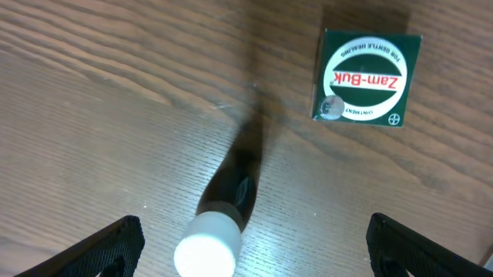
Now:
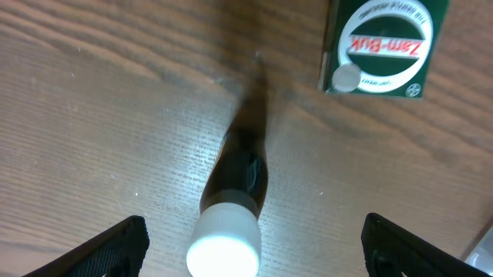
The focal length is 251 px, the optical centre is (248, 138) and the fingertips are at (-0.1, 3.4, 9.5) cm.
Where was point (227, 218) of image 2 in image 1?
[212, 224]
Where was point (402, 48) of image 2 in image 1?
[380, 82]
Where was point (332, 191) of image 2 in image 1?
[325, 212]
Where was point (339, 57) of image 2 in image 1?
[324, 89]
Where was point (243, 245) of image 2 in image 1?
[222, 247]
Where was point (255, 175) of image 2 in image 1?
[245, 192]
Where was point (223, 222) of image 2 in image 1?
[207, 227]
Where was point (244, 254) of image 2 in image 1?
[223, 255]
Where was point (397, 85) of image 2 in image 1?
[378, 115]
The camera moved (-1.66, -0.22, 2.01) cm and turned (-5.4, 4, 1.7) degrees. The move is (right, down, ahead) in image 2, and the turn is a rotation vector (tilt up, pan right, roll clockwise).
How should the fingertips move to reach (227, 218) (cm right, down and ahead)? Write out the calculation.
Match in image 1: (212, 224)
Lens distortion: small
With the camera's turn undone = (212, 224) rotated by (5.4, -4, -1.7) degrees = (197, 200)
Parallax in x = 197 - 227 = -30 px
Pixels from centre = 197 - 248 = -51 px
Depth = (focal length * move right - pixels from centre * move ahead) / parallax = (251 * (-1.66) - (-51) * 2.01) / (-30) = (-416.66 - (-102.51)) / (-30) = -314.15 / (-30) = 10.5 cm
Right of the camera = (x - centre x) * depth / focal length = (227 - 248) * 10.5 / 251 = -0.9 cm
Down from the camera = (y - centre y) * depth / focal length = (218 - 138) * 10.5 / 251 = 3.3 cm
Offset = (right, down, depth) - fingertips = (-0.9, 3.3, 10.5) - (-0.1, 3.4, 9.5) = (-0.8, -0.1, 1.0) cm
Between the fingers? maybe
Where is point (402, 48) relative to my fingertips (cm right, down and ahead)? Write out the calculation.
Match in image 1: (380, 82)
Lens distortion: small
With the camera's turn undone = (380, 82) rotated by (5.4, -4, -1.7) degrees = (359, 55)
Parallax in x = 359 - 402 = -43 px
Pixels from centre = 359 - 248 = 111 px
Depth = (focal length * move right - pixels from centre * move ahead) / parallax = (251 * (-1.66) - 111 * 2.01) / (-43) = (-416.66 - 223.11) / (-43) = -639.77 / (-43) = 14.9 cm
Right of the camera: about 9.3 cm
Down from the camera: about -5.4 cm
Offset = (right, down, depth) - fingertips = (9.3, -5.4, 14.9) - (-0.1, 3.4, 9.5) = (9.4, -8.8, 5.4) cm
Between the fingers? no
